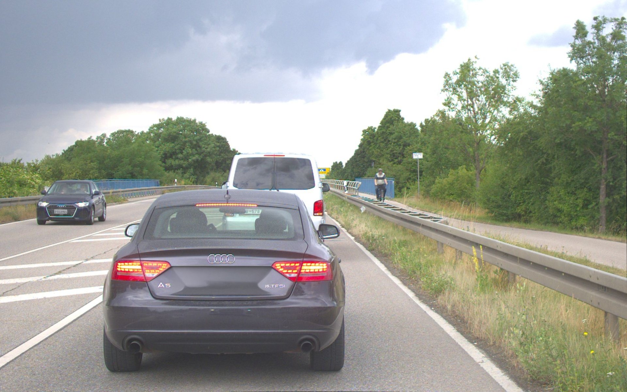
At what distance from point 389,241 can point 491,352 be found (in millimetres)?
13612

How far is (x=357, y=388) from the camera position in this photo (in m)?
7.98

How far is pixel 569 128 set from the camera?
3030 cm

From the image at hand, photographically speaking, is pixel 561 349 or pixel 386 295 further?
pixel 386 295

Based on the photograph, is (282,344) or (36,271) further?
(36,271)

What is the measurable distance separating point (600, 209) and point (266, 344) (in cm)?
2639

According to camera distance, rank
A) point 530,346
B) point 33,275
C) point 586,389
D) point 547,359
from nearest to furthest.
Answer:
1. point 586,389
2. point 547,359
3. point 530,346
4. point 33,275

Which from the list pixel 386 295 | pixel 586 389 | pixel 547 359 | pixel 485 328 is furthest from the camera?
pixel 386 295

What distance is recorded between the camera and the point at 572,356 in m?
7.82

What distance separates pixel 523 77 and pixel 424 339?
3569 centimetres

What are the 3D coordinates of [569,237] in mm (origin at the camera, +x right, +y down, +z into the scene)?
(6494, 1152, 28207)

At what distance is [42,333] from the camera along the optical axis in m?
10.8

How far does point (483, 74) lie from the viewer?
147 feet

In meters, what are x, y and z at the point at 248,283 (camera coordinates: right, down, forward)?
(-0.43, 0.63, 7.70)

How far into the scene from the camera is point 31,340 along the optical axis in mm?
10281

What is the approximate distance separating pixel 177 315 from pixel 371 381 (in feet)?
5.55

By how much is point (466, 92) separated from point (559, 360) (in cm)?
3943

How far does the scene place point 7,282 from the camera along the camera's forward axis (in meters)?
15.8

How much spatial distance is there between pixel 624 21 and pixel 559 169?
7238mm

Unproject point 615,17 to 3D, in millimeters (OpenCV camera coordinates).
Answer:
(8332, -4752, 30706)

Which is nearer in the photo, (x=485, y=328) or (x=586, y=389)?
(x=586, y=389)

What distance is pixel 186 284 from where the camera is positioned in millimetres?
7637

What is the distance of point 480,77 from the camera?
45361 millimetres
